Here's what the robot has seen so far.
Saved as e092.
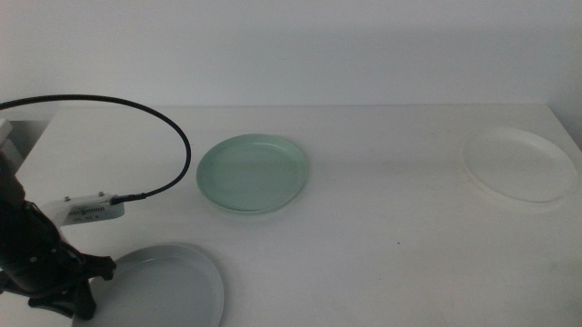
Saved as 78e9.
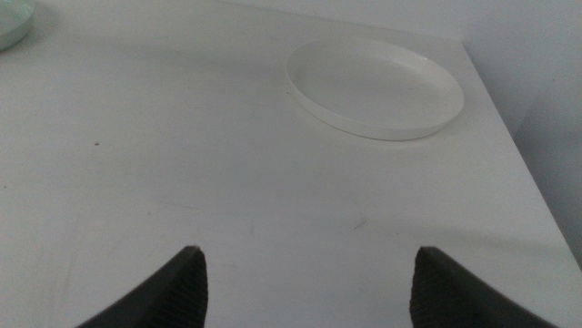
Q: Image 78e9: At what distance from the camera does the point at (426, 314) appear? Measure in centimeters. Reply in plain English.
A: Its depth is about 10.9cm.
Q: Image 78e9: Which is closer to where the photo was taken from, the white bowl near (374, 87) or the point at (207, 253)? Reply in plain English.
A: The point at (207, 253) is nearer.
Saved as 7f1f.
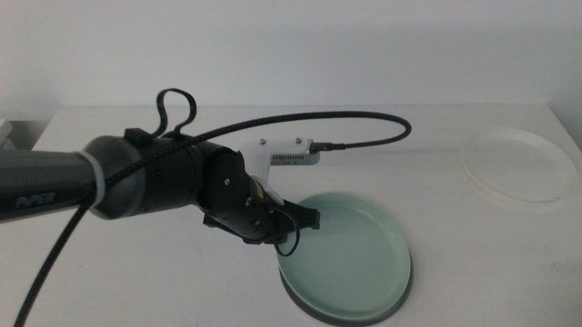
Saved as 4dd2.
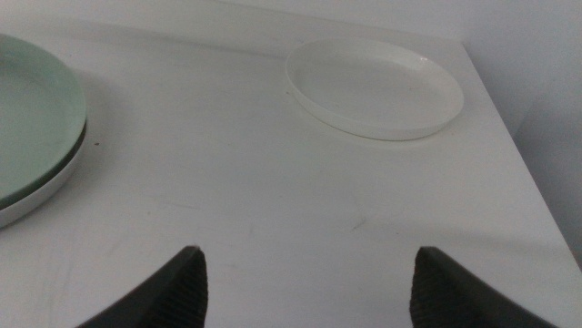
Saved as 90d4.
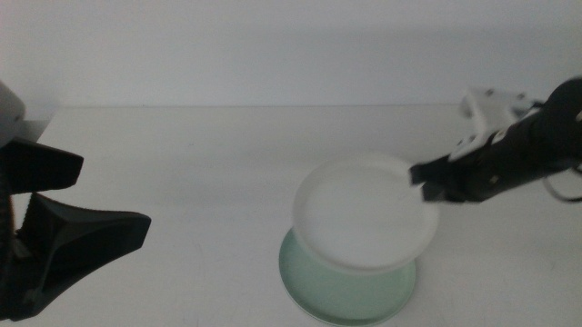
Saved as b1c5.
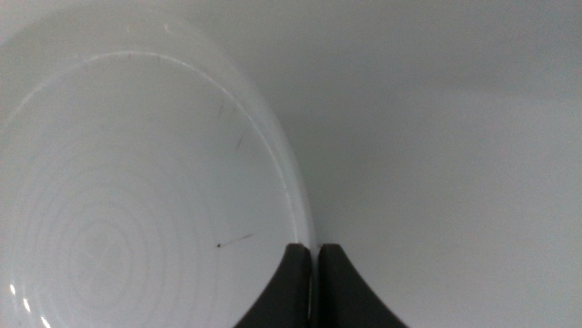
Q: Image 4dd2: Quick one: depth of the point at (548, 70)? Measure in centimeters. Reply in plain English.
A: It's roughly 58.1cm from the lens.
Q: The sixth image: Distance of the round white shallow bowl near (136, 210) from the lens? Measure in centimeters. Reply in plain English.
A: I'd say 17.2cm.
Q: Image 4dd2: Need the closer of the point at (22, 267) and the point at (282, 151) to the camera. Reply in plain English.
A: The closer one is the point at (22, 267).
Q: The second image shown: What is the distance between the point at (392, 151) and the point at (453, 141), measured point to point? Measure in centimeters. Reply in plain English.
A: Roughly 6.7cm in a straight line.
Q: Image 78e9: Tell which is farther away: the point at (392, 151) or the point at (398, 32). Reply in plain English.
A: I think the point at (398, 32).
